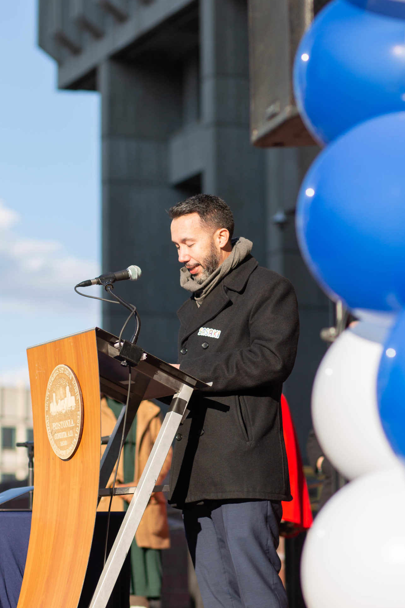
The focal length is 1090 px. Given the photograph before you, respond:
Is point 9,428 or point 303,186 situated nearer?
point 303,186

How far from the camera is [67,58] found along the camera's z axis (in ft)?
77.0

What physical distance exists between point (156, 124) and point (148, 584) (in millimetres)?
17021

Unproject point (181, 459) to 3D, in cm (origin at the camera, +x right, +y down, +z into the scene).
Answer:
(-7, 49, 348)

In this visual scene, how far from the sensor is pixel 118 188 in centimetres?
2239

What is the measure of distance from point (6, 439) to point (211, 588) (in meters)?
63.5

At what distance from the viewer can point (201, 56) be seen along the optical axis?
20450 mm

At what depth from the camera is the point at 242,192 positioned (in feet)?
65.8

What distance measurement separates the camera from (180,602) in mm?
8195

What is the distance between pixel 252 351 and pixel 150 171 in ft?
63.7

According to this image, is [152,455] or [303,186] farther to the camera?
[152,455]

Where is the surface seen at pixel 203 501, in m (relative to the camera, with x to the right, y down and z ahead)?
(0.00, 0.62, 3.43)

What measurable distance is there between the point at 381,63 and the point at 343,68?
0.09m

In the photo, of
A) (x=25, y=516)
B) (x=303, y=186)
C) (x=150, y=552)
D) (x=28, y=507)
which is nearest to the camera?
(x=303, y=186)

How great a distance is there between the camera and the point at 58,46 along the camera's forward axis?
23379 mm

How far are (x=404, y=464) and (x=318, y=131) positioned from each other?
834 millimetres

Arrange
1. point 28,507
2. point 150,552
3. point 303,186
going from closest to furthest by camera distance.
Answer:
1. point 303,186
2. point 28,507
3. point 150,552

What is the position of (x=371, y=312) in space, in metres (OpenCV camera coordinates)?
(0.35, 0.02, 2.22)

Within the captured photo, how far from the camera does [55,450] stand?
347 centimetres

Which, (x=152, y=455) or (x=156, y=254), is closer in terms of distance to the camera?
(x=152, y=455)

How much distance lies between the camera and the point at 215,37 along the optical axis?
19727 millimetres

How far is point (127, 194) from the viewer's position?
22456 millimetres

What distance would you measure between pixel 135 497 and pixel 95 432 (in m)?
0.24
